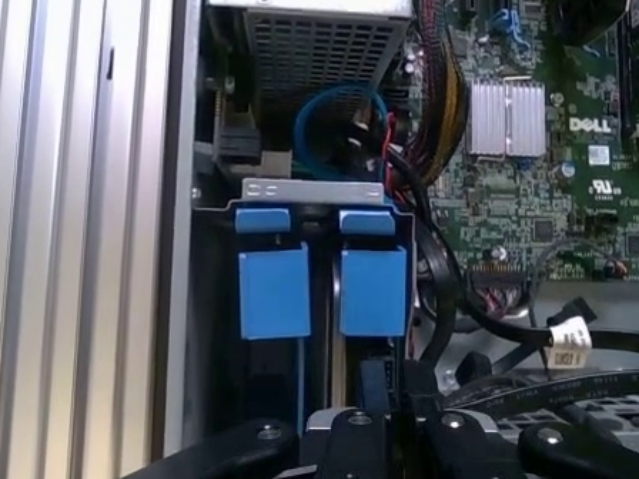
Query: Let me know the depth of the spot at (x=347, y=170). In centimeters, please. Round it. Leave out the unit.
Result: 24
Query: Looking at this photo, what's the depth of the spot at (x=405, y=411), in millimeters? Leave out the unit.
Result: 135
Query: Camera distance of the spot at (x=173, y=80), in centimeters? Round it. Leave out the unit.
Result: 16
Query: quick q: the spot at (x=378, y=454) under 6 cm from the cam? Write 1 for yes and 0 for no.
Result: 0
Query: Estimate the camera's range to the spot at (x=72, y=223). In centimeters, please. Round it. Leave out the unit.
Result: 32
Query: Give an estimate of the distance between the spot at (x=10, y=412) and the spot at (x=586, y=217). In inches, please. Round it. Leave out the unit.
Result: 13
